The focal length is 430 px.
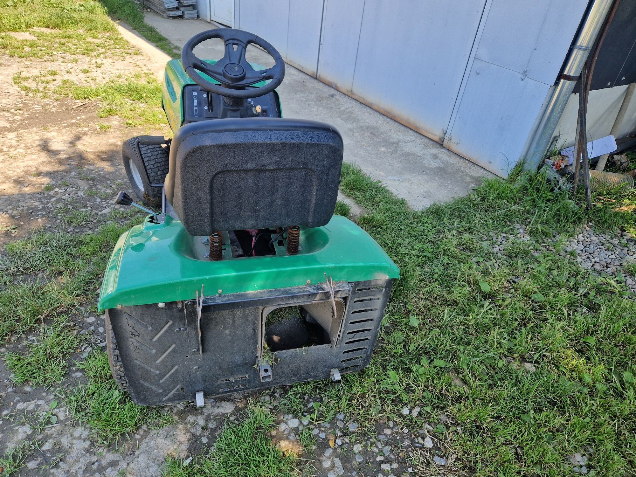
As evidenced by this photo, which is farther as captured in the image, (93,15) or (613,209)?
(93,15)

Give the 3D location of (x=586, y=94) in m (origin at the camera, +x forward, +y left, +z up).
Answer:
(3.37, -2.12, 1.13)

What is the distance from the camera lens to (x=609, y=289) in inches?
109

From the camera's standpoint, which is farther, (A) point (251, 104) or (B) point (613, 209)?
(B) point (613, 209)

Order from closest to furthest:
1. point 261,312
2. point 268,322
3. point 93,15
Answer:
point 261,312, point 268,322, point 93,15

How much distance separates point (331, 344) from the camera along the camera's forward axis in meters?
1.92

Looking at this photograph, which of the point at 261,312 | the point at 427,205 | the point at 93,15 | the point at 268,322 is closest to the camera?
the point at 261,312

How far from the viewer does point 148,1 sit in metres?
8.95

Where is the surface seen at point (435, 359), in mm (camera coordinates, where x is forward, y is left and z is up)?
(2275, -625, -647)

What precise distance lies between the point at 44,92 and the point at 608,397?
5816 millimetres

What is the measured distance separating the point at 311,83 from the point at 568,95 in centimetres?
342

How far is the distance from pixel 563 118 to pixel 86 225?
400 cm

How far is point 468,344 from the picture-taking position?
2.41 m

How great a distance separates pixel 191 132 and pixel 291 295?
690mm

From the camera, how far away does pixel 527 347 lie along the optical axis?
7.82 ft

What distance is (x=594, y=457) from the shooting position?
6.22 feet

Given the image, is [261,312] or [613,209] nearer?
[261,312]

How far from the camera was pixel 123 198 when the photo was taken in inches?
83.4

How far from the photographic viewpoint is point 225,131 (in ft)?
4.49

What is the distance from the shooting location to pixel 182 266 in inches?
62.4

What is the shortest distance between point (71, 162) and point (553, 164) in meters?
4.20

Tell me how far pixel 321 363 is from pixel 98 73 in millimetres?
5282

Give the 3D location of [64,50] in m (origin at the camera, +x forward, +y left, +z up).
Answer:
(6.15, 3.65, 2.71)
